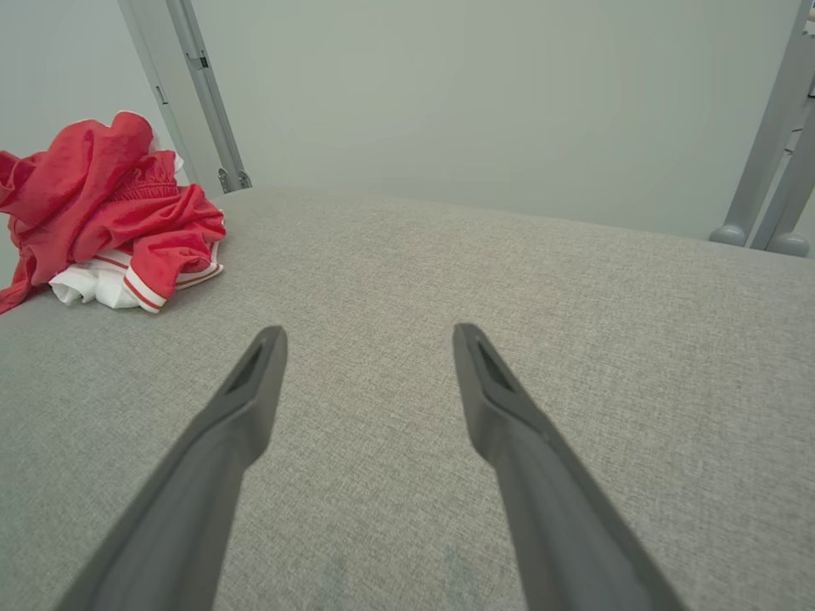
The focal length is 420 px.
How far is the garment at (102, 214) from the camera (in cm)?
37.4
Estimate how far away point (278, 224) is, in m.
0.44
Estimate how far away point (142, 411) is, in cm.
26.0
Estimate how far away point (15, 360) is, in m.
0.34
